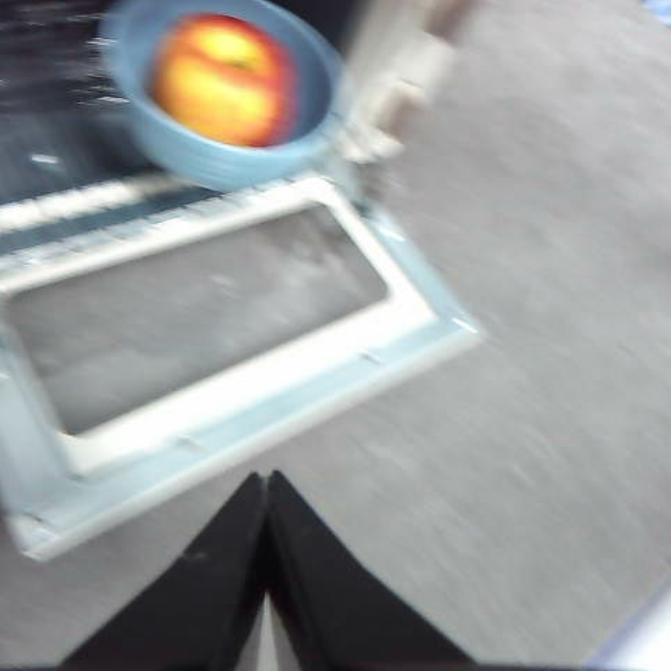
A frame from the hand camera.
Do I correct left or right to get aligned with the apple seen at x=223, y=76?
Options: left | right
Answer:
left
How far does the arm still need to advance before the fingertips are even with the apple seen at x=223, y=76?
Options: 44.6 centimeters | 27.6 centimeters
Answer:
27.6 centimeters
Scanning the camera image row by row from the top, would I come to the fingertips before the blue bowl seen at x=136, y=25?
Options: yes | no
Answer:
no
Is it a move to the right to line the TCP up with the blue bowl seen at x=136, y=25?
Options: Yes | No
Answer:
No
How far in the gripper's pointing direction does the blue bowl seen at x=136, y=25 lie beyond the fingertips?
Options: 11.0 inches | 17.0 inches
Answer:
11.0 inches
